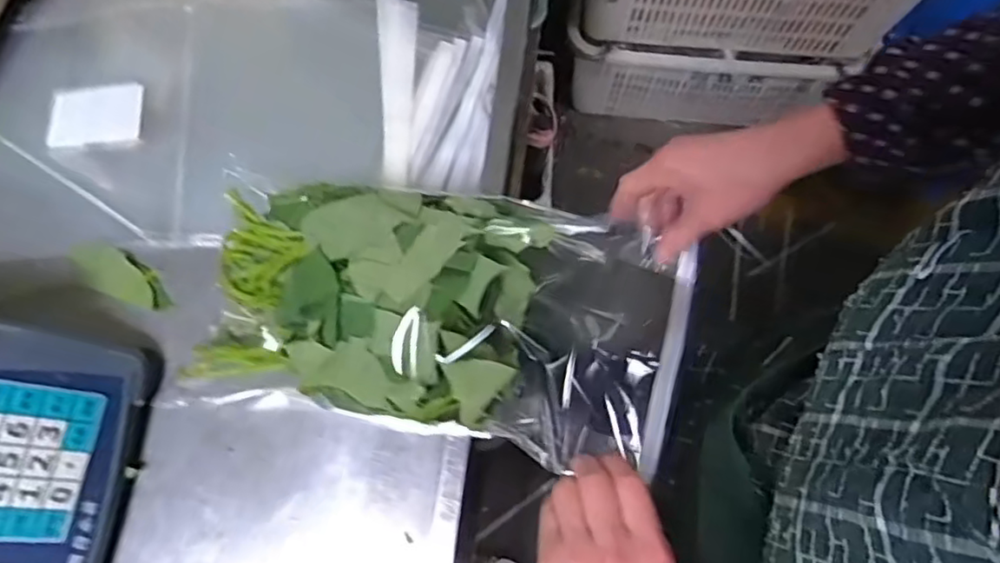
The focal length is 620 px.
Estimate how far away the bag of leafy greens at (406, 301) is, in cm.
47.1
